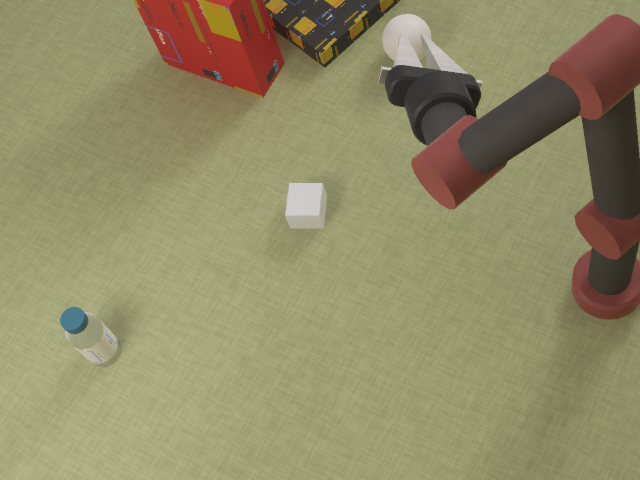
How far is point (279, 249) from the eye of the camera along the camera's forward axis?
4.296ft

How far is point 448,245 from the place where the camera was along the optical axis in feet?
4.166

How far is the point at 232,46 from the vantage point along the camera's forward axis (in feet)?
4.389

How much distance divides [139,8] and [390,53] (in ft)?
1.140

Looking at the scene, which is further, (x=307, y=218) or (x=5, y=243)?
(x=5, y=243)

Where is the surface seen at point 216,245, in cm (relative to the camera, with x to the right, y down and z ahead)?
(-13.6, 0.7, 132.9)

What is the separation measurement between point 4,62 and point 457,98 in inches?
32.49

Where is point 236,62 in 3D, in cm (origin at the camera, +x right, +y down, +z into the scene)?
(-11.4, -24.2, 137.2)

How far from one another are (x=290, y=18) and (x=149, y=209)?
1.121 ft

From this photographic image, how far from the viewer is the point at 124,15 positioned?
1544 millimetres

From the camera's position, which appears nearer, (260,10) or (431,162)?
(431,162)

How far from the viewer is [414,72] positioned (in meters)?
1.060

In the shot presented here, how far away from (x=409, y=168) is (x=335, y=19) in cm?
25.6

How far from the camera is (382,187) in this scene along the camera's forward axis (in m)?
1.325

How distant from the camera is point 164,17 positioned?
1.360 m

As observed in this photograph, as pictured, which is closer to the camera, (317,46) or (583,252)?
(583,252)

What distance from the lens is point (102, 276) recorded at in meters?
1.337
